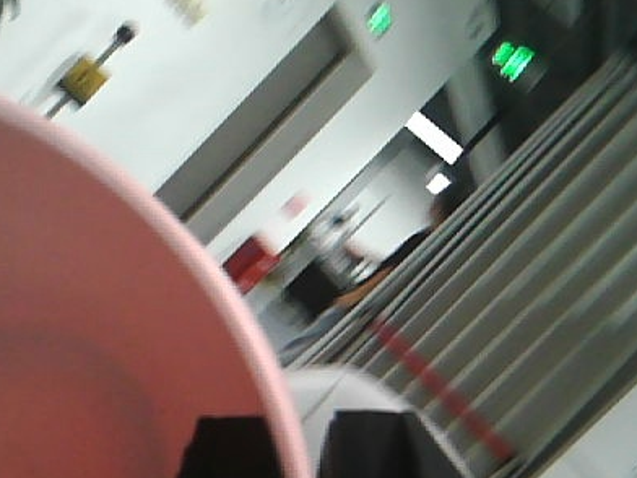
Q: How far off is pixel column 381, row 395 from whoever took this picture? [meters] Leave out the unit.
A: 1.194
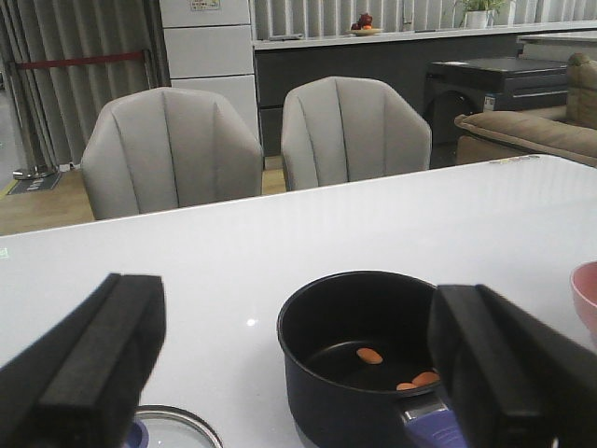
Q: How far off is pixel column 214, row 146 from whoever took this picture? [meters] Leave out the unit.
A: 1.321
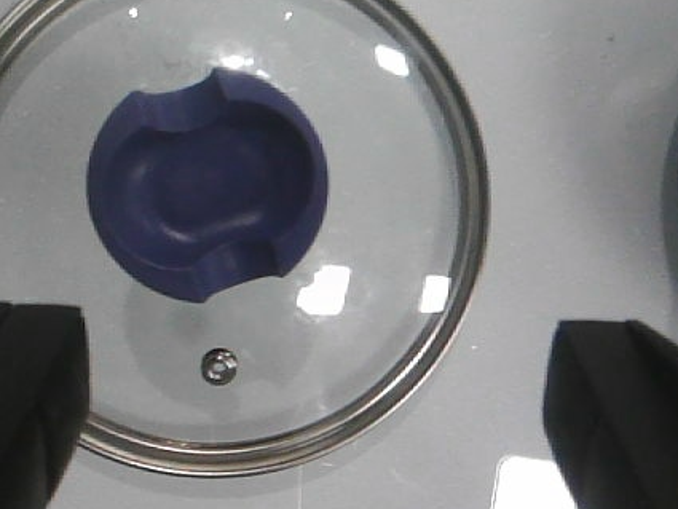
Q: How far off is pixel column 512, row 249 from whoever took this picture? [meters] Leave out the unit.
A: 0.264
